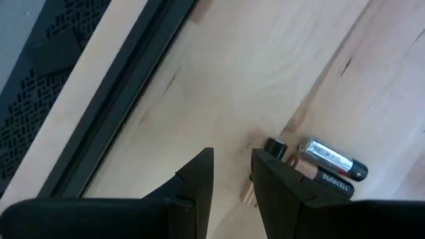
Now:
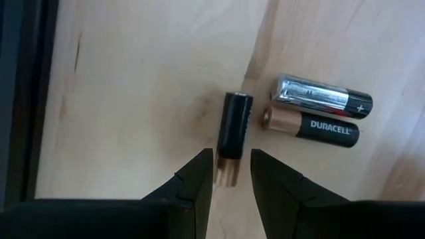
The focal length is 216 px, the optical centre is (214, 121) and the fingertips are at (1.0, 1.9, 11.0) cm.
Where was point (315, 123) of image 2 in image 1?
[325, 176]
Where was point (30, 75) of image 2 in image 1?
[136, 89]
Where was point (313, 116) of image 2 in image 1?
[325, 171]
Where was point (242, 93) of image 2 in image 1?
[280, 141]
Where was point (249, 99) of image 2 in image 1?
[285, 147]
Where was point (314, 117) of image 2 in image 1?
[326, 172]
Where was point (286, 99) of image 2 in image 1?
[309, 154]
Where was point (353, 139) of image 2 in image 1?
[349, 195]
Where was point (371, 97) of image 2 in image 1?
[367, 169]
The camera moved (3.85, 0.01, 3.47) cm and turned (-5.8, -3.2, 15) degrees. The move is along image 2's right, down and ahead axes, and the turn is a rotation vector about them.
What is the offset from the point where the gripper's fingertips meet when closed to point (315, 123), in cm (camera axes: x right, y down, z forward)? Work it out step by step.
Same point in image 1: (325, 176)
Lens distortion: small
With the camera's turn undone = (325, 176) rotated by (5.8, 3.2, -15) degrees = (347, 122)
Shift in x = 347 - 315 = 32 px
Pixels from centre = 347 - 214 = 133 px
Depth = (focal length * move right - pixels from centre * move ahead) / shift = (216 * 3.85 - 133 * 3.47) / 32 = (831.6 - 461.51) / 32 = 370.09 / 32 = 11.6 cm
Right of the camera = (x - centre x) * depth / focal length = (315 - 214) * 11.6 / 216 = 5.4 cm
Down from the camera = (y - centre y) * depth / focal length = (123 - 121) * 11.6 / 216 = 0.1 cm
Offset = (right, down, depth) - fingertips = (5.4, 0.1, 11.6) - (1.0, 1.9, 11.0) = (4.4, -1.8, 0.6) cm
Between the fingers? maybe
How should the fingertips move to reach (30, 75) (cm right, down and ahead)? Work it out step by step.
Same point in image 1: (136, 89)
Lens distortion: small
With the camera's turn undone = (136, 89) rotated by (5.8, 3.2, -15) degrees = (140, 87)
Shift in x = 140 - 30 = 110 px
Pixels from centre = 140 - 214 = -74 px
Depth = (focal length * move right - pixels from centre * move ahead) / shift = (216 * 3.85 - (-74) * 3.47) / 110 = (831.6 - (-256.78)) / 110 = 1088.38 / 110 = 9.9 cm
Right of the camera: about -8.6 cm
Down from the camera: about -2.2 cm
Offset = (right, down, depth) - fingertips = (-8.6, -2.2, 9.9) - (1.0, 1.9, 11.0) = (-9.6, -4.1, -1.1) cm
Between the fingers? no
